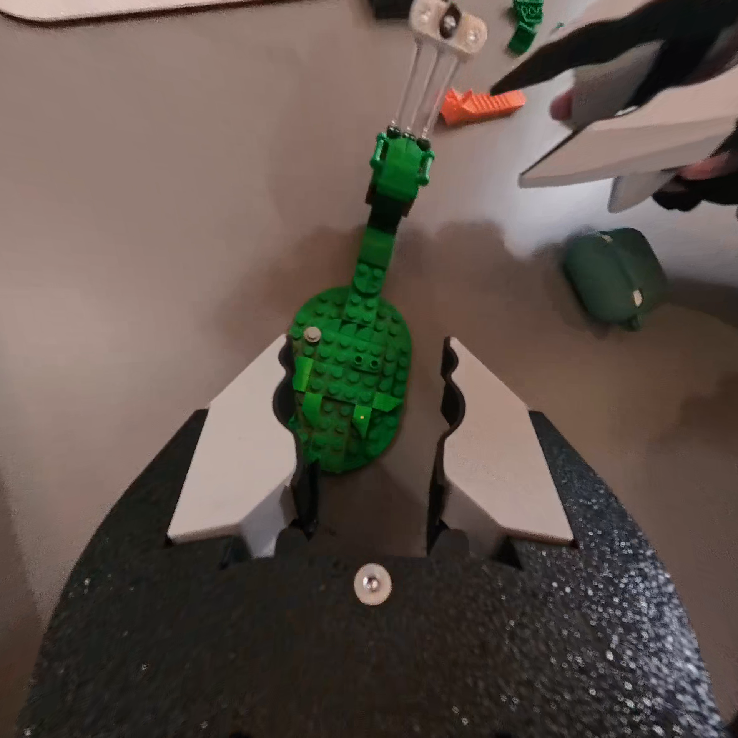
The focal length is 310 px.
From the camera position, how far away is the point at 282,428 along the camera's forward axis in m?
0.08

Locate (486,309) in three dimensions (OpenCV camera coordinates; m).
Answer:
(0.070, -0.035, 0.184)

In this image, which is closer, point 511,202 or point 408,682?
point 408,682

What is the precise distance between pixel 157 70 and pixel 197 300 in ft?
0.48

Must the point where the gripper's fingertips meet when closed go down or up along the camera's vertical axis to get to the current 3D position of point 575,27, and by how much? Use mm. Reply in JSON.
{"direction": "up", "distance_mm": 126}

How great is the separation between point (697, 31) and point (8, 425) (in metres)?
0.33

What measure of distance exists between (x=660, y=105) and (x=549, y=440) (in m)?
0.13

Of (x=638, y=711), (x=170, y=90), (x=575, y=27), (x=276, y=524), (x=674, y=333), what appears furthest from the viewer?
(x=674, y=333)

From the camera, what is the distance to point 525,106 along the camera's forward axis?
9.05 inches

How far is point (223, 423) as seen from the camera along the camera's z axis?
85mm

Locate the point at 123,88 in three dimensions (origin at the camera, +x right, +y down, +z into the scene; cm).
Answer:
(-13.6, -15.6, 17.2)

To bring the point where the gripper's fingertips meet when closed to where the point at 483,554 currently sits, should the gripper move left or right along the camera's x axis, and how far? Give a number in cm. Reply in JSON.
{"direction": "right", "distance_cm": 2.5}

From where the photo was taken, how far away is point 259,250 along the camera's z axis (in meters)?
0.17

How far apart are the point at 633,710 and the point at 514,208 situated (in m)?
0.23

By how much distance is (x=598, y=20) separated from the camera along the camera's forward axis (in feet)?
0.41

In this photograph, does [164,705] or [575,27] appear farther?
[575,27]

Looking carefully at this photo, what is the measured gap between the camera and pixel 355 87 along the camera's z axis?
0.668 feet

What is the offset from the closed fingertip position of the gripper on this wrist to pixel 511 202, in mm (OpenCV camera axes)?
(95, -96, 54)

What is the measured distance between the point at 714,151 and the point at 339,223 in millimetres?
158

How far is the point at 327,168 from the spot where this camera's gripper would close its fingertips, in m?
0.11

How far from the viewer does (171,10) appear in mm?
190

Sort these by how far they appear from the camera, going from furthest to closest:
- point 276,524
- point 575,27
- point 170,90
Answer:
point 170,90, point 575,27, point 276,524

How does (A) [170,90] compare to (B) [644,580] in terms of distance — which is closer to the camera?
(B) [644,580]

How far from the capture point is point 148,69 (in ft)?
0.58

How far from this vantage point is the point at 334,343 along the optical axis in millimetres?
153

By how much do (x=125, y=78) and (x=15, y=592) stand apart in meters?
0.25

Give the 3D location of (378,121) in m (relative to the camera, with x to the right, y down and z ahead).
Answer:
(0.006, -0.161, 0.201)
